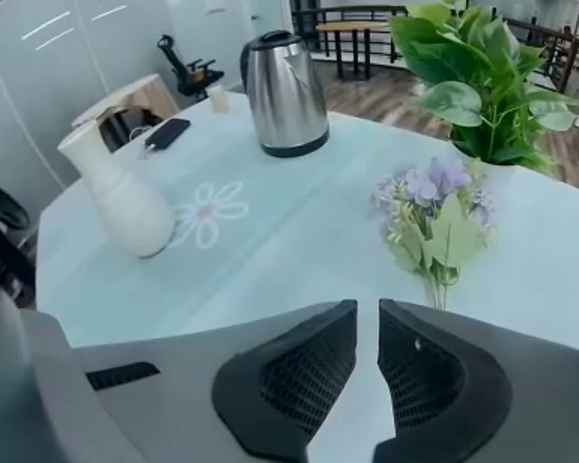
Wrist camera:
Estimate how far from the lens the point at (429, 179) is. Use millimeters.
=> 207 millimeters
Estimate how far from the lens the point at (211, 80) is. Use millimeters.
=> 2702 millimeters
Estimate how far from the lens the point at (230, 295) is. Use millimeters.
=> 298 millimeters
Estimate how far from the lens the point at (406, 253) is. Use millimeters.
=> 238 millimeters
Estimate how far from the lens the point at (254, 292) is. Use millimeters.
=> 292 millimeters
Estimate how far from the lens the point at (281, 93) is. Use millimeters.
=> 344 millimeters
